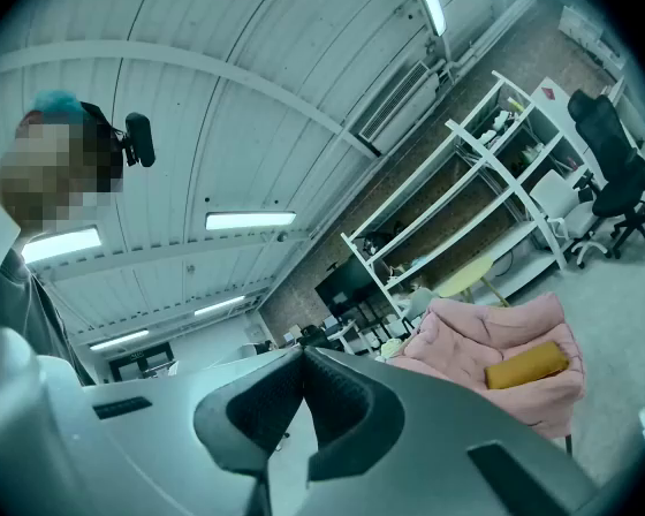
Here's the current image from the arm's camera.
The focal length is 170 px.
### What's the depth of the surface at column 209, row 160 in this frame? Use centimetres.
146 centimetres

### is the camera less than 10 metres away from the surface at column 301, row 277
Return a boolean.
true

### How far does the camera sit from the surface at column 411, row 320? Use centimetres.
205 centimetres

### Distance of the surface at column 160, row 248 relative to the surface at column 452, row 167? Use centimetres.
429 centimetres

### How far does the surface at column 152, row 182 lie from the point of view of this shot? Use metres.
1.19 metres

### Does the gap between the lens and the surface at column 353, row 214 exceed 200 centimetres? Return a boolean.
true

